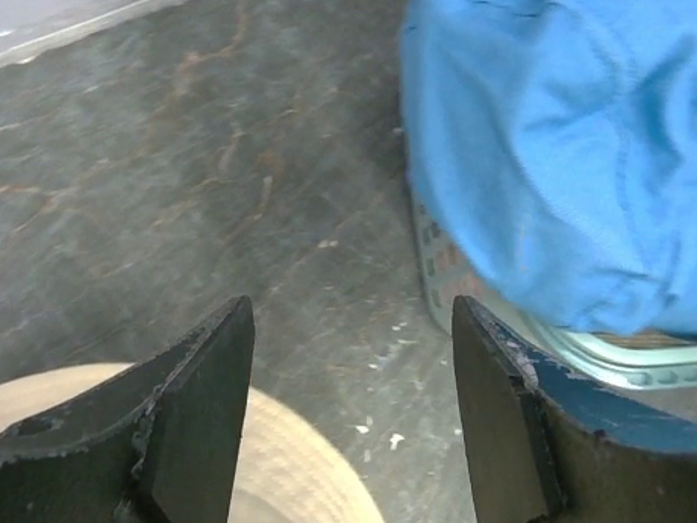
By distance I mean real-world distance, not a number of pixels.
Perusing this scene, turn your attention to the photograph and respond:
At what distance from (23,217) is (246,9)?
8.54 inches

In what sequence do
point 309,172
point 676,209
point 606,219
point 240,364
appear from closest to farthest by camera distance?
1. point 240,364
2. point 606,219
3. point 676,209
4. point 309,172

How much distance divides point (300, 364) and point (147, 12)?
0.273 metres

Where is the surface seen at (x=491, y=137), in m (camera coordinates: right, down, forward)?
(0.049, -0.042, 0.199)

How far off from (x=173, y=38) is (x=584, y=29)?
322 millimetres

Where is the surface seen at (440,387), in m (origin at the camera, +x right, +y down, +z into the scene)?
(0.065, 0.089, 0.424)

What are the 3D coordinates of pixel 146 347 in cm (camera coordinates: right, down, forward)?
(-12.8, 5.4, 37.9)

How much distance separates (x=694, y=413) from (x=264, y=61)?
0.437 meters

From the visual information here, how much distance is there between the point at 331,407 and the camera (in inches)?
15.81

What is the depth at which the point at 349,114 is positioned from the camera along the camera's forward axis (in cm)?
44.5

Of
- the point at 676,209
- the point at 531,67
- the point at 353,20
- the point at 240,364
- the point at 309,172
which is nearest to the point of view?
the point at 240,364

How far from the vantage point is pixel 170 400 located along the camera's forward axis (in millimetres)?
85

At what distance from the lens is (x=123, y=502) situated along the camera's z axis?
2.69 inches

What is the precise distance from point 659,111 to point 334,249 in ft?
0.821

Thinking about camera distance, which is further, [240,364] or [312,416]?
[312,416]

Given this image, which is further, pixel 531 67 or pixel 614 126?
pixel 614 126

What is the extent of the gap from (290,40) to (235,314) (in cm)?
36.4

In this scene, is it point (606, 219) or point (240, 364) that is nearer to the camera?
point (240, 364)

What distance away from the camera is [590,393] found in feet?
0.282

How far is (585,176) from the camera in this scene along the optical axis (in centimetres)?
21.0

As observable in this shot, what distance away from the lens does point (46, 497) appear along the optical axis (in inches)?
2.05

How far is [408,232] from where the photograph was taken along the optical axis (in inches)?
17.32

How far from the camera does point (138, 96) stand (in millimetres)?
405
